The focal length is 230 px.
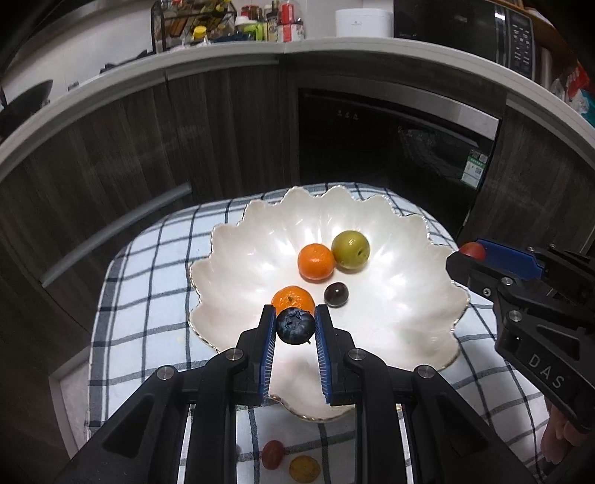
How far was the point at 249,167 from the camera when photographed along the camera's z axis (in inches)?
28.30

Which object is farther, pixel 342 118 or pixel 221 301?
pixel 342 118

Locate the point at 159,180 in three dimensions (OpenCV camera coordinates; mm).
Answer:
(-371, -202, 526)

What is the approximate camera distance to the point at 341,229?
0.314m

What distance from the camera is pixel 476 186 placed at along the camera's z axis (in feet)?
1.219

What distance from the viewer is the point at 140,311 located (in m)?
0.245

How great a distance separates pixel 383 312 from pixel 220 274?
18.8cm

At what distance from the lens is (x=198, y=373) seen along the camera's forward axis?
6.9 cm

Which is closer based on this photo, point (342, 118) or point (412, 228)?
point (412, 228)

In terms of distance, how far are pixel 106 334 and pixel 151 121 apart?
49.3cm

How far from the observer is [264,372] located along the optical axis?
71mm

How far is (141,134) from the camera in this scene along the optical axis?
0.415 metres

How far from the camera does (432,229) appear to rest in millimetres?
342

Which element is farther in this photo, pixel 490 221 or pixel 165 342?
pixel 490 221

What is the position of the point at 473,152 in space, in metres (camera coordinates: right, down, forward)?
(0.380, -0.215, 0.337)

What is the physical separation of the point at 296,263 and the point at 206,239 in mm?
149

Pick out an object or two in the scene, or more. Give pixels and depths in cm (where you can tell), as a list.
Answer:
- small orange-yellow fruit (304, 469)
- green fruit (350, 248): 26.1 cm
- blueberry (295, 327): 11.2 cm
- white scalloped bowl (391, 335): 21.7 cm
- dark grape (335, 294): 23.9 cm
- cloth (149, 268): 29.7 cm

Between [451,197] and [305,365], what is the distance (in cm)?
49.9
